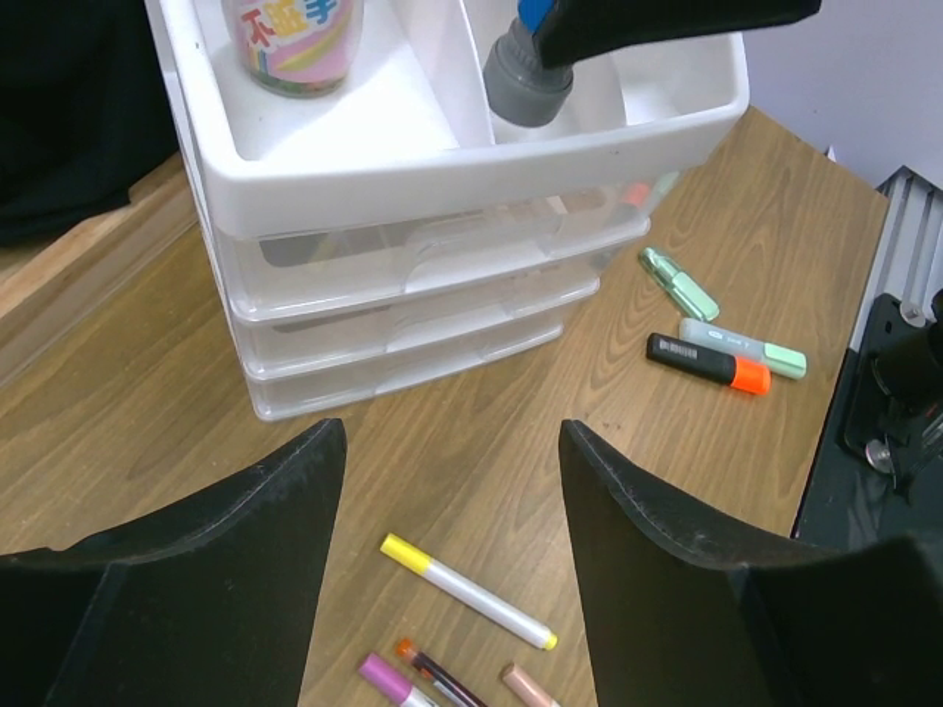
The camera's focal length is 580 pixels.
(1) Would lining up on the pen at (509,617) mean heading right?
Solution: yes
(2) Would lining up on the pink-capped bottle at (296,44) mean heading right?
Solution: no
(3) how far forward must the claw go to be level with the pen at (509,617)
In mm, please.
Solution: 23 mm
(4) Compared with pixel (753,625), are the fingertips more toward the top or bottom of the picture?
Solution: top
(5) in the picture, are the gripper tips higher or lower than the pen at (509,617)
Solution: higher
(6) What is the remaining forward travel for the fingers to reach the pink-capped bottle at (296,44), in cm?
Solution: 13.2 cm
